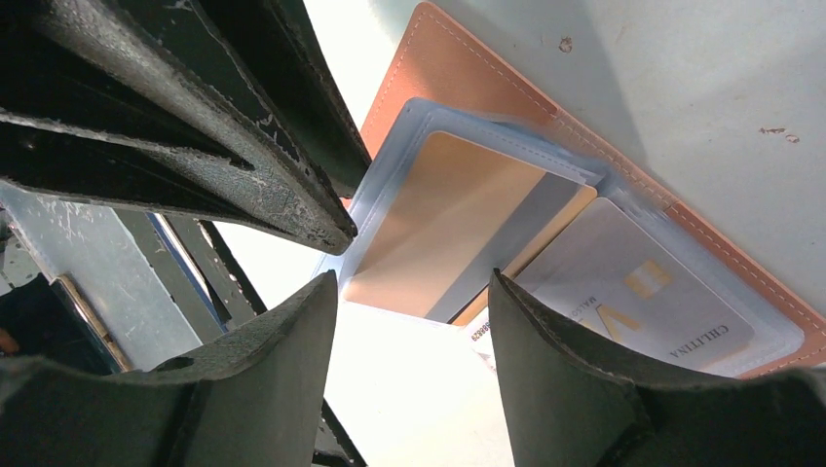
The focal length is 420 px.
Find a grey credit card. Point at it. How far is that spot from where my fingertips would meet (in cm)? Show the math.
Where the fingertips would meet: pixel (412, 281), depth ≈ 14.9 cm
Grey credit card: pixel (603, 274), depth ≈ 13.2 cm
Forward = object depth − fingertip depth = 13.2 − 14.9 = -1.7 cm
Right of the fingertips ≈ 6.1 cm
Down from the fingertips ≈ -0.4 cm
Distance = √(forward² + right² + down²) = √((-1.7)² + 6.1² + (-0.4)²) = 6.3 cm
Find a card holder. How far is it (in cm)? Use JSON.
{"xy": [445, 70], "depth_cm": 14.3}
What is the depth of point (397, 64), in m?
0.154
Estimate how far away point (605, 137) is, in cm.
12.6
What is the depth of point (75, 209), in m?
0.419
